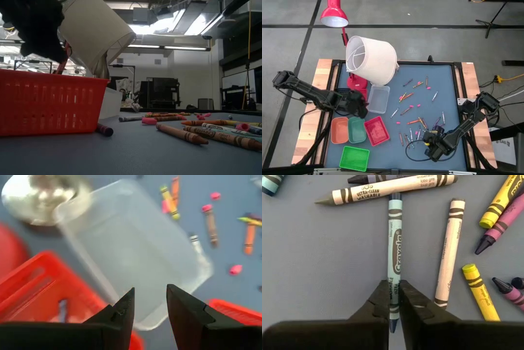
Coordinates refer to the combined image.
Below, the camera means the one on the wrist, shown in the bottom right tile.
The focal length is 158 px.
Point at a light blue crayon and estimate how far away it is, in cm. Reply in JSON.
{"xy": [394, 248], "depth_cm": 10.0}
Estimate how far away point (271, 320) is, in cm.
10.5
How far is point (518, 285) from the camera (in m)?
0.11
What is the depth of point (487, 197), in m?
0.10
